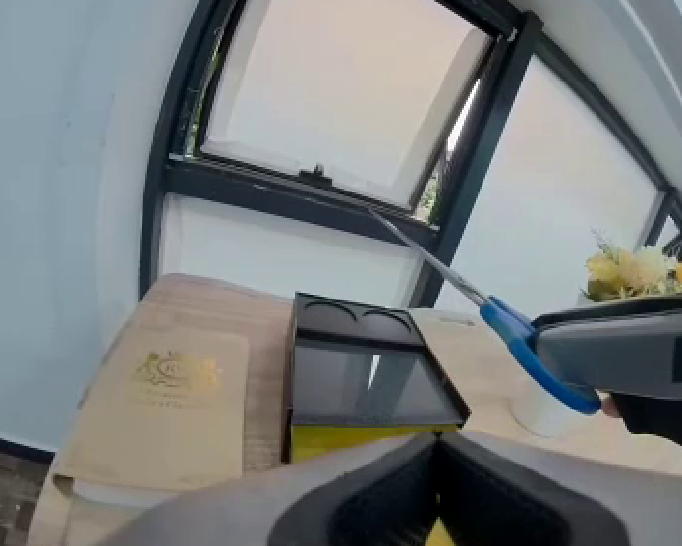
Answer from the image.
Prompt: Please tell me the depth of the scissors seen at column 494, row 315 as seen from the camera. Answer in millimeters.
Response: 127 millimeters

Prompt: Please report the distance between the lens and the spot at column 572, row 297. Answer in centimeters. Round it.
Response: 144 centimeters

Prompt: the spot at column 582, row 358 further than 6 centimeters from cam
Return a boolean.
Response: true

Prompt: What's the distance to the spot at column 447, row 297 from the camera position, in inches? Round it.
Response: 45 inches

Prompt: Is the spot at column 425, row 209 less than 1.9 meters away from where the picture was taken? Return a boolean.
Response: true

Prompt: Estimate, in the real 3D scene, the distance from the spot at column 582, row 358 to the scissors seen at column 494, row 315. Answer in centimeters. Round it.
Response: 5 centimeters

